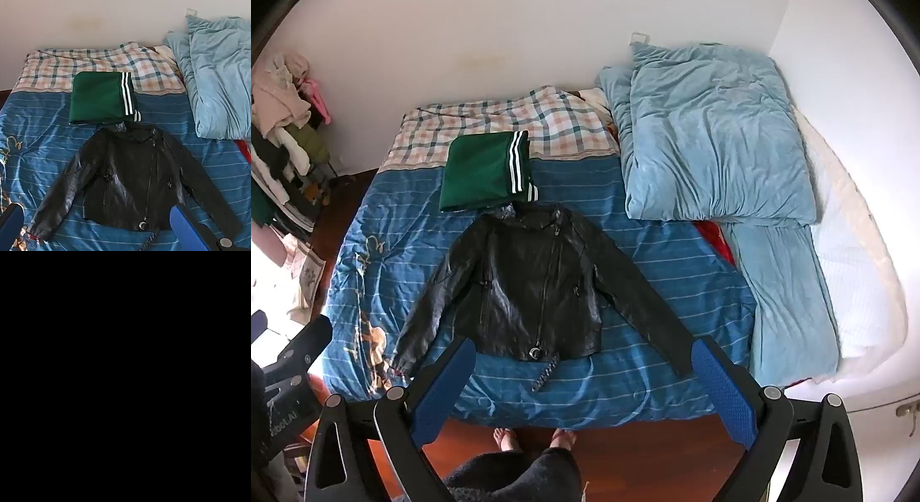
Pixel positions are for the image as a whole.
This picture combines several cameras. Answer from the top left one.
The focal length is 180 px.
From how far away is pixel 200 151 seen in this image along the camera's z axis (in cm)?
74.7

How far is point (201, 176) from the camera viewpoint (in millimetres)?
652

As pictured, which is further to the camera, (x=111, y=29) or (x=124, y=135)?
(x=111, y=29)

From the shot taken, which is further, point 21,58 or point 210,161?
point 21,58

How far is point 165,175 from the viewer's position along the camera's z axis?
650 mm

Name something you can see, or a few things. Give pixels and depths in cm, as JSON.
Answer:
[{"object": "folded green garment", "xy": [102, 97], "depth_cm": 75.9}, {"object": "bed", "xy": [225, 164], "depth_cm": 70.7}]

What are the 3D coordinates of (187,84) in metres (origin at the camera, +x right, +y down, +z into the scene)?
(0.365, -0.245, 0.984)

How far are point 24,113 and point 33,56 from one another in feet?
1.98

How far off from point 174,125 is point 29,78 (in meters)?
0.90

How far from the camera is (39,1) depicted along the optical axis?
0.92m

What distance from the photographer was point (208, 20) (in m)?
1.04

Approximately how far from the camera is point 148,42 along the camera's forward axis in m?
1.24

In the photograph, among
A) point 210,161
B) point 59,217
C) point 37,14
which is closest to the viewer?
point 59,217

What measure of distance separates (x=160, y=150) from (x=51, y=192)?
0.46m

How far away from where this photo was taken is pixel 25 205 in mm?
524

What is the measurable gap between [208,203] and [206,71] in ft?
2.23

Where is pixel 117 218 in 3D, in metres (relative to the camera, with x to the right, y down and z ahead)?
(-0.018, 0.304, 0.528)

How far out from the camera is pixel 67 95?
91.8cm
